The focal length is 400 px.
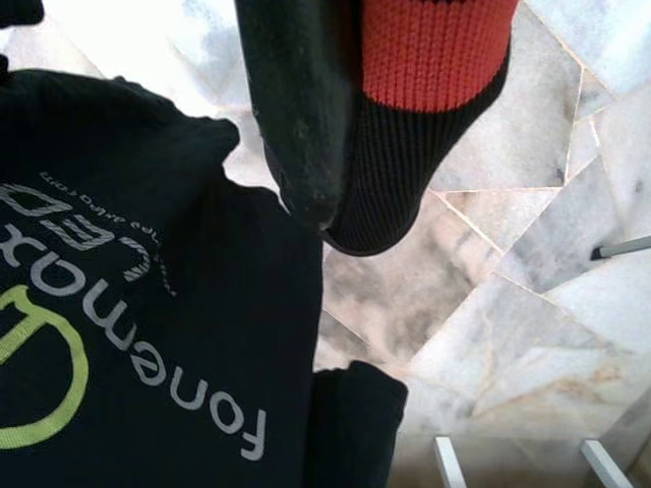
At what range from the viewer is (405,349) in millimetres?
912

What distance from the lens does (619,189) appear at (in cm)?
75.3

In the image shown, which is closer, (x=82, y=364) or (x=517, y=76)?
(x=82, y=364)

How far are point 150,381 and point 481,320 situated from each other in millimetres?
812

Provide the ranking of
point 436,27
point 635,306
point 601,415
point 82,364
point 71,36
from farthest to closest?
point 601,415, point 635,306, point 71,36, point 82,364, point 436,27

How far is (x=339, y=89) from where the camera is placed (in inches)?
2.68

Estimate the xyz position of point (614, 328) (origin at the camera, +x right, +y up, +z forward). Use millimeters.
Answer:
(643, -167, 902)

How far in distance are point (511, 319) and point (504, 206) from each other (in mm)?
271

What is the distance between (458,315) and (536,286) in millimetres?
171

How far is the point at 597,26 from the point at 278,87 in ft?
2.54

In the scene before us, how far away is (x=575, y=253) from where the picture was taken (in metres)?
0.81

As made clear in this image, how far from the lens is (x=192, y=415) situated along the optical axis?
0.20 m

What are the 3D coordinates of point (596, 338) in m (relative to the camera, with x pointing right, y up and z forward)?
(0.610, -0.190, 0.914)

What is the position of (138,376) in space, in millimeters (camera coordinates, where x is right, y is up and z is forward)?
(-88, -57, 189)

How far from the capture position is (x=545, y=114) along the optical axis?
0.68 m

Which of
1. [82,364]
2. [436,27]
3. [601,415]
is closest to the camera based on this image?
[436,27]

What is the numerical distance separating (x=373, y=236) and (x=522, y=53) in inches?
27.63

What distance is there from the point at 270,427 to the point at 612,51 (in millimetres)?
763

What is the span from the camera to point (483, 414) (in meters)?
1.02

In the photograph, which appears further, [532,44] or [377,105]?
[532,44]

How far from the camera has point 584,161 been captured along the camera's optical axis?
725mm

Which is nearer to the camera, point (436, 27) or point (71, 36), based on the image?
point (436, 27)

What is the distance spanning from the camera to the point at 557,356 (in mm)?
935
